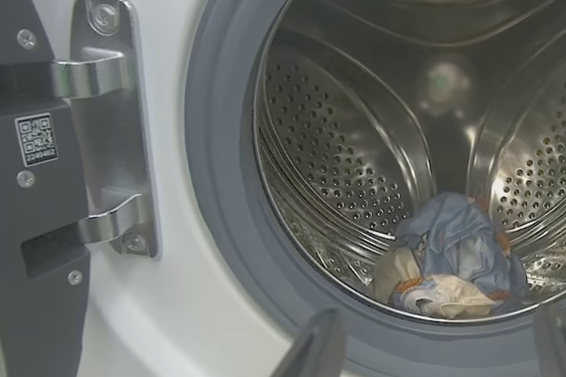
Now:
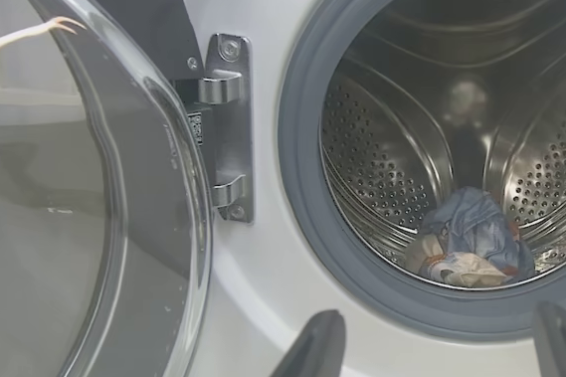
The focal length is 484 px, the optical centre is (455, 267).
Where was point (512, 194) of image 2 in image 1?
[499, 194]
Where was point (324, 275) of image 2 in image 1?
[258, 315]
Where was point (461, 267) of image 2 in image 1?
[441, 294]
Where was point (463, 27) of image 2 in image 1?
out of view
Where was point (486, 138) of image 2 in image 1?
[470, 131]
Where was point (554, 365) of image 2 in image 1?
on the gripper
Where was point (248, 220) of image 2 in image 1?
[151, 252]
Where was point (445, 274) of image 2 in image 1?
[421, 303]
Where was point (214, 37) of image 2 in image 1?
out of view
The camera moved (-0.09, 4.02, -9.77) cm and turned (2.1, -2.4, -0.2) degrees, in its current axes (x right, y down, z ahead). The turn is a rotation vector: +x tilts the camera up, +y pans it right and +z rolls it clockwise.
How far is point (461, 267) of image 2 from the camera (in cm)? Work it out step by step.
Match in image 1: (441, 294)
Lens distortion: small
With the camera's turn undone = (441, 294) rotated by (-2.1, 2.4, 0.2) degrees = (461, 312)
Disparity in y = 312 - 267 = 45 px
Pixels from centre = 312 - 267 = 45 px
Depth = (focal length · move down - pixels from centre · move ahead) / disparity = (484 · 4.02 - 45 · (-9.77)) / 45 = (1945.68 - (-439.65)) / 45 = 2385.33 / 45 = 53.0 cm
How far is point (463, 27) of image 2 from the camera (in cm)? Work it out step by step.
Match in image 1: out of view, so can't triangulate
Depth by eye ≈ 64.2 cm
